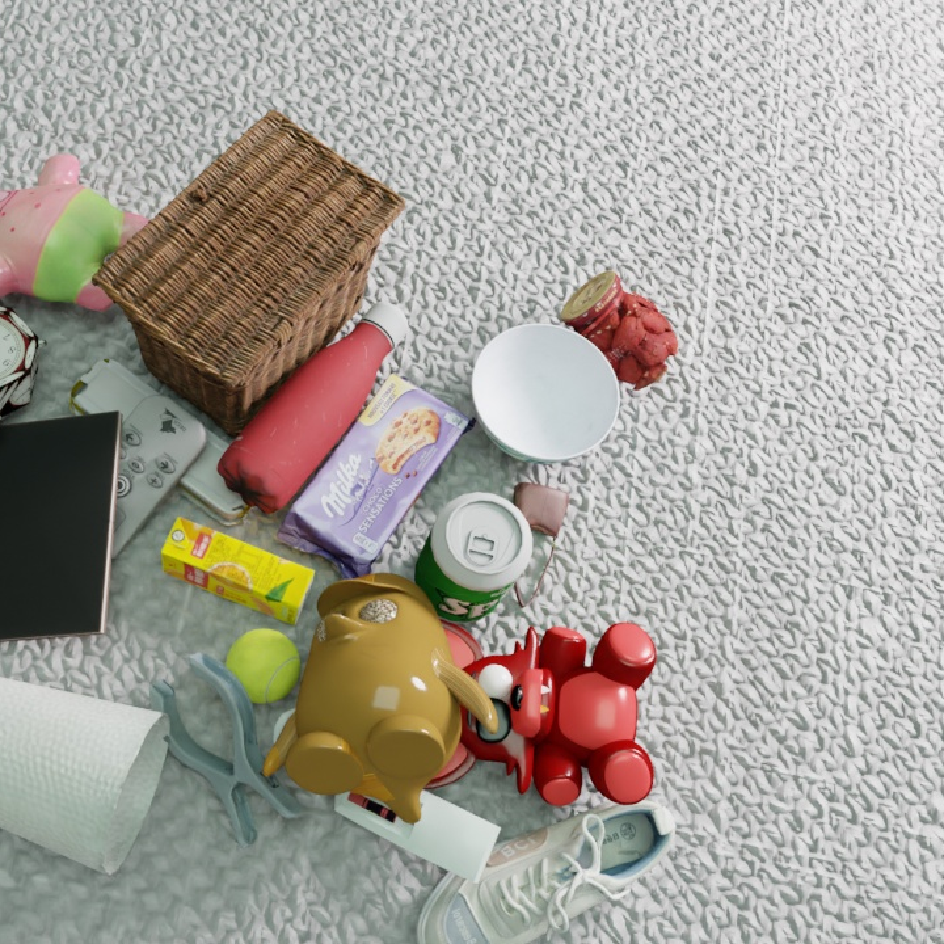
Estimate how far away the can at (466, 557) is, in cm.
107.7
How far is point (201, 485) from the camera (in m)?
1.129
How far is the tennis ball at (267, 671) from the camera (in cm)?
105.9
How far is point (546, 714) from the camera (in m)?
0.992
